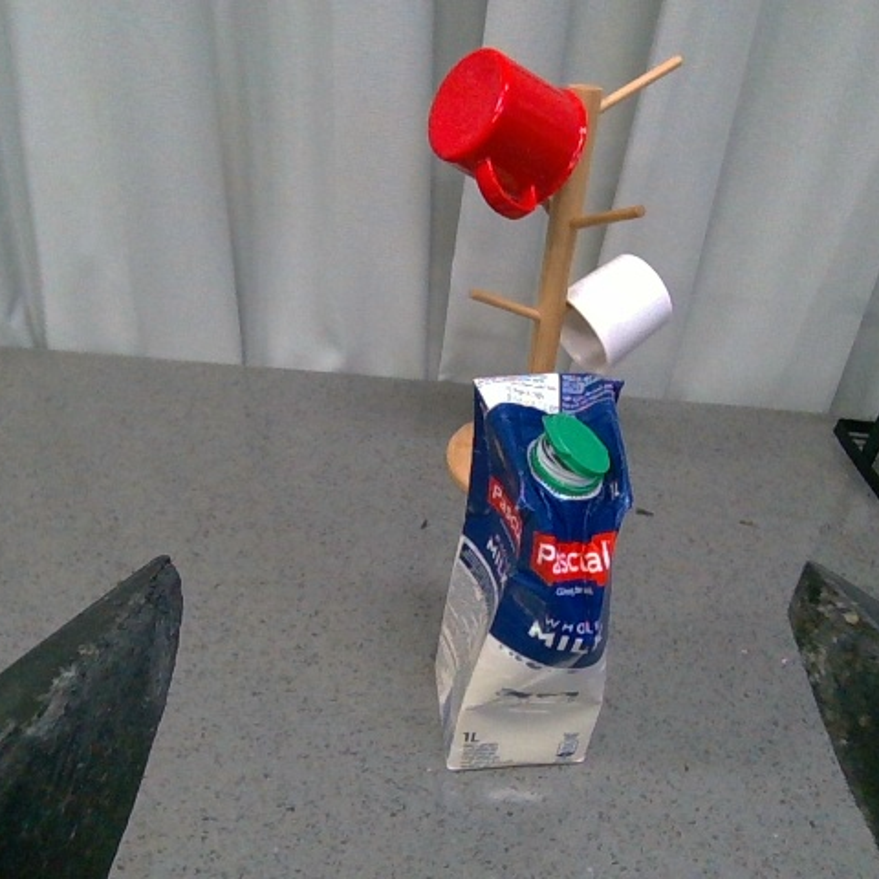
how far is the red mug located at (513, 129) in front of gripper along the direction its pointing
36.5cm along the approach axis.
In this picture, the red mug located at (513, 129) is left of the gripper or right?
Right, as far as I can tell.
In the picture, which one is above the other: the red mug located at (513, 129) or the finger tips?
In the picture, the red mug located at (513, 129) is above the finger tips.
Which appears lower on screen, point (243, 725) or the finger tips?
In the photo, point (243, 725) appears lower than the finger tips.
